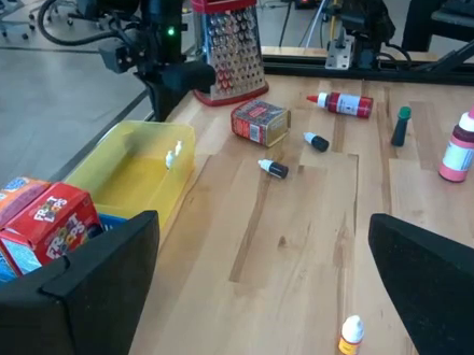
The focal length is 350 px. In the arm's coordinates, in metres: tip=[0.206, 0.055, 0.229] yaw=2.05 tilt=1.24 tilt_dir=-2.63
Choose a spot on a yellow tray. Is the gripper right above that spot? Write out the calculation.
Yellow tray: pixel (130, 184)
Spot straight below the gripper: below the picture
Offset right in the picture ≈ -0.169 m
Offset up in the picture ≈ 0.275 m
Picture right, in the arm's axes = (cos(yaw), sin(yaw)) = (cos(2.05), sin(2.05)) = (-0.461, 0.887)
Picture up, in the arm's axes = (-sin(yaw), cos(yaw)) = (-0.887, -0.461)
Move = offset right · picture right + offset up · picture up = -0.169 · (-0.461, 0.887) + 0.275 · (-0.887, -0.461) = (-0.166, -0.277) m
Target = tip + move = (0.206, 0.055) + (-0.166, -0.277) = (0.040, -0.222) m
Distance to move = √((-0.166)² + (-0.277)²) = 0.323 m
Lined up (within 0.02 m)? 0.323 ≥ 0.02, so no
